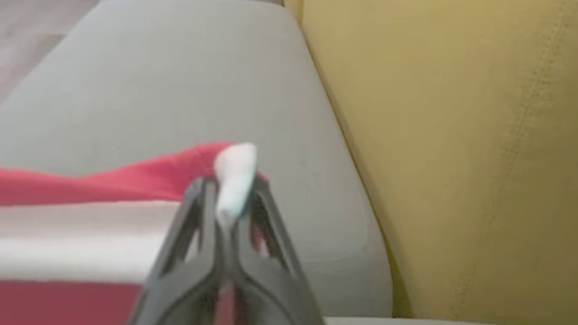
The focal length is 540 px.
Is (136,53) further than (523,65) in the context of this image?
Yes

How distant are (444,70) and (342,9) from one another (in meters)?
0.48

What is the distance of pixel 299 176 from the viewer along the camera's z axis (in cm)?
66.1

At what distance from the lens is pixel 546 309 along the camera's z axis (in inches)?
22.55

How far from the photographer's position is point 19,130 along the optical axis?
0.68m

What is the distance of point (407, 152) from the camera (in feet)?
2.19

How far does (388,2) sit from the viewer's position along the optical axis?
2.549 ft

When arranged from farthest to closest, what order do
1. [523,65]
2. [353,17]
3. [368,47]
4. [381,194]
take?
1. [353,17]
2. [368,47]
3. [381,194]
4. [523,65]

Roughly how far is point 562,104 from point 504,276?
18.2cm

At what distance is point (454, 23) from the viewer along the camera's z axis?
579mm

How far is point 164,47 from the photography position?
1.00 meters

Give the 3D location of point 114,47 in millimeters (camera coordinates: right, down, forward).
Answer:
(-327, -217, 976)

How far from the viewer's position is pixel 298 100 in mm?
865

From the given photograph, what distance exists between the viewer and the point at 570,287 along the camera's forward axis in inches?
22.05

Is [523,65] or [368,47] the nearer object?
[523,65]

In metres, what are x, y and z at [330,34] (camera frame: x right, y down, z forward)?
(0.083, -0.264, 1.115)

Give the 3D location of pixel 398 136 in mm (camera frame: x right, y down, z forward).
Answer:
(136, -33, 698)

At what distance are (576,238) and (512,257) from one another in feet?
0.19

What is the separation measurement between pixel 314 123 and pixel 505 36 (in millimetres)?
348

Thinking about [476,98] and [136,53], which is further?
[136,53]

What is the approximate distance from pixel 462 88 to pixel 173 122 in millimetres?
368

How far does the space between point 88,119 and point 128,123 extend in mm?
60

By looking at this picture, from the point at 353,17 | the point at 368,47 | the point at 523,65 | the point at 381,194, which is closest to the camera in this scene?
the point at 523,65
